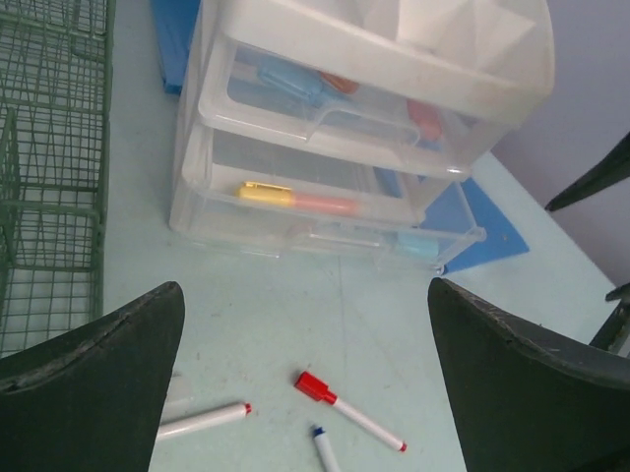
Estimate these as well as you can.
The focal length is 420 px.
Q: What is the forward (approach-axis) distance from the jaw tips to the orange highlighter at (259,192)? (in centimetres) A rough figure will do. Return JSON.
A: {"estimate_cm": 14}
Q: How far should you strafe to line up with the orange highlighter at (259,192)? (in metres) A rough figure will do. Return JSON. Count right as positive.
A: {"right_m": -0.03}
